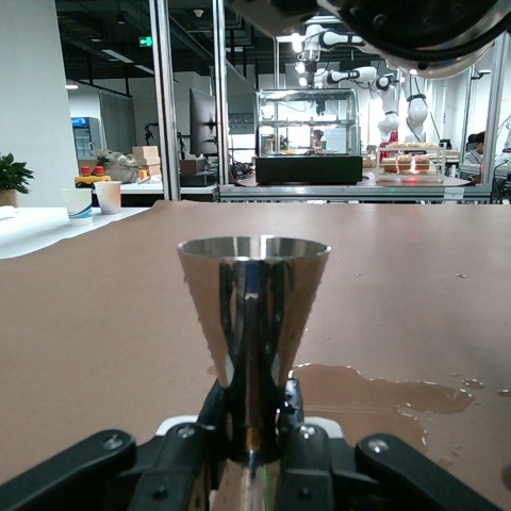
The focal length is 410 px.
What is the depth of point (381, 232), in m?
0.823
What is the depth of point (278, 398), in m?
0.123
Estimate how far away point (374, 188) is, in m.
1.767
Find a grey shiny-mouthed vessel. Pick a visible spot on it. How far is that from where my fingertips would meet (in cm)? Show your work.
Where the fingertips would meet: pixel (256, 416), depth ≈ 16.4 cm
Grey shiny-mouthed vessel: pixel (253, 286), depth ≈ 10.2 cm
Ahead = object depth - fingertip depth = 10.2 - 16.4 = -6.2 cm
Right of the fingertips ≈ 0.3 cm
Down from the fingertips ≈ -5.6 cm
Straight-line distance = √(ahead² + right² + down²) = √((-6.2)² + 0.3² + (-5.6)²) = 8.4 cm
